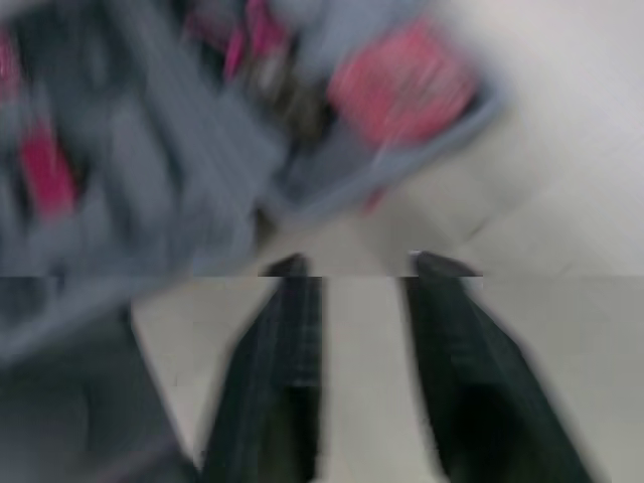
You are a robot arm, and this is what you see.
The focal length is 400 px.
Point (126, 51) or point (58, 216): which one is nearer the camera? Format: JSON
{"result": "point (58, 216)"}

How far into the scene is point (339, 55), counting from the camera? (in m) Format: JSON
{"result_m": 0.197}

distance from point (553, 247) to point (58, 216)? (in m) Format: JSON
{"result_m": 0.216}

Find the depth of point (275, 78). (in m) Format: JSON
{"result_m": 0.191}

